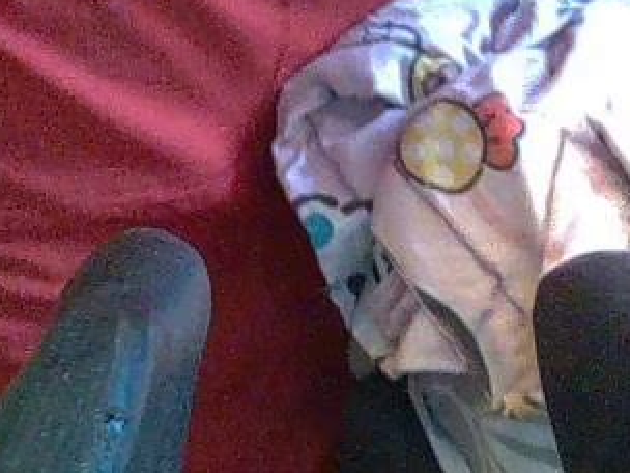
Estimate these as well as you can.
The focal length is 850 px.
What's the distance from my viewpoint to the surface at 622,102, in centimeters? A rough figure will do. 61 centimeters.
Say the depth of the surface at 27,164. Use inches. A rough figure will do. 20 inches.
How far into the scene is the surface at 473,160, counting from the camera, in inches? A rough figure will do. 22 inches.
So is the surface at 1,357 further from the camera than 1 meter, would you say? No.
